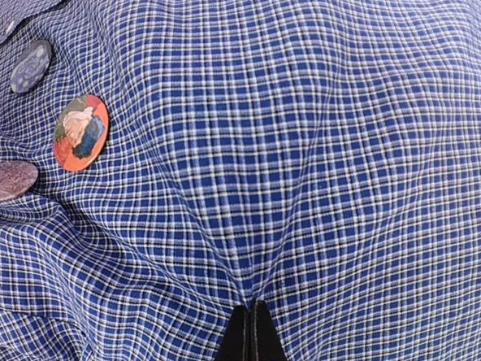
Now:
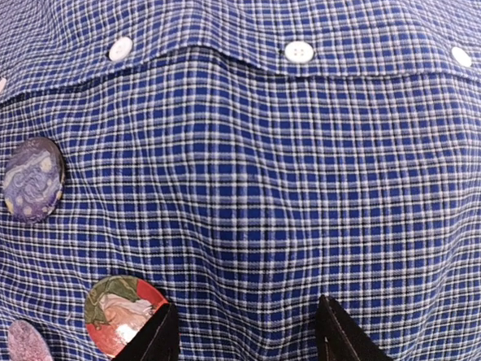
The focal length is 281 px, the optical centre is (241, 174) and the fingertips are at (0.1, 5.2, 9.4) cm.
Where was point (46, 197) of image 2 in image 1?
[38, 69]
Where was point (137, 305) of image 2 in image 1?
[84, 112]
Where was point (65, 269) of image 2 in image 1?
[46, 113]
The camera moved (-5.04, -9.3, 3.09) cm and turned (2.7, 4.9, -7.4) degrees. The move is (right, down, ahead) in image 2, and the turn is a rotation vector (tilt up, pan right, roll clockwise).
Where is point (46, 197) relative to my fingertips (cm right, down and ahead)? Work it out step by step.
In image 1: (38, 69)
Lens distortion: too large to triangulate
Estimated depth: about 10.9 cm
Right of the camera: about -9.1 cm
Down from the camera: about 1.1 cm
Offset = (right, down, depth) - fingertips = (-9.1, 1.1, 10.9) - (0.1, 5.2, 9.4) = (-9.2, -4.1, 1.5) cm
If I closed now, would that point be between the fingertips? no
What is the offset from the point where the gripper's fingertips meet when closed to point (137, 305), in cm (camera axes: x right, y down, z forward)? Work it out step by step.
In image 1: (84, 112)
Lens distortion: too large to triangulate
Estimated depth: about 10.1 cm
Right of the camera: about -4.2 cm
Down from the camera: about 5.4 cm
Offset = (right, down, depth) - fingertips = (-4.2, 5.4, 10.1) - (0.1, 5.2, 9.4) = (-4.3, 0.2, 0.7) cm
If I closed now, would that point be between the fingertips? maybe
